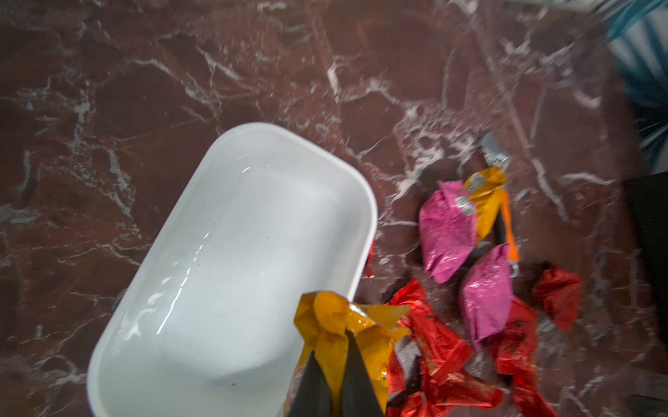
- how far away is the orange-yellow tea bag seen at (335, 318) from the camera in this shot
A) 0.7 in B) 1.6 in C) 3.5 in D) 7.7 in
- C
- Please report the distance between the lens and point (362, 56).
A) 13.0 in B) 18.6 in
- A
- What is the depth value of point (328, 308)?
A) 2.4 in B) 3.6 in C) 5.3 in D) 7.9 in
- B
